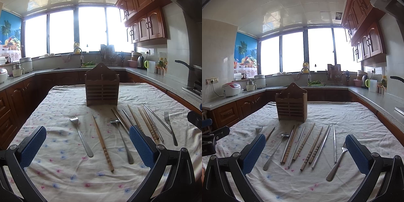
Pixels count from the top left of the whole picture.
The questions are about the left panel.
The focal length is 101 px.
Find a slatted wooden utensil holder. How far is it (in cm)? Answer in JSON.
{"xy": [102, 89], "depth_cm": 42.4}
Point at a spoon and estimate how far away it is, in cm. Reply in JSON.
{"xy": [122, 140], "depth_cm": 24.8}
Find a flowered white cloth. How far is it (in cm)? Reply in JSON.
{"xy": [59, 104], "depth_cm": 47.2}
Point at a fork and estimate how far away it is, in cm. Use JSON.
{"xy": [81, 137], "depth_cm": 27.0}
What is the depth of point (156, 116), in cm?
33.2
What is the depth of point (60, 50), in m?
2.022
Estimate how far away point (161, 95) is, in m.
0.515
